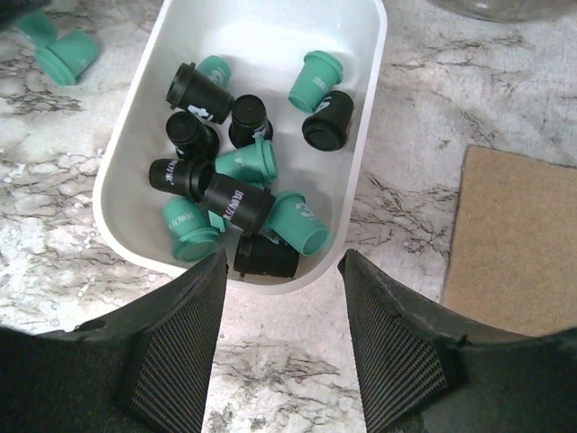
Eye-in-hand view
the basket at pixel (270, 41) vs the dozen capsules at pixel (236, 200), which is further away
The basket

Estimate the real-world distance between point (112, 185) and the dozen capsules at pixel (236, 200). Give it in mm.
82 millimeters

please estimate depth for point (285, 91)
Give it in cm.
31.1 centimeters

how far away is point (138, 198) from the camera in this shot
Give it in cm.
26.1 centimeters

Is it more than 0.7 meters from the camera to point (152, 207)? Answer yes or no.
No

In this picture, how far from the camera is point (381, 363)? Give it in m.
0.092 meters

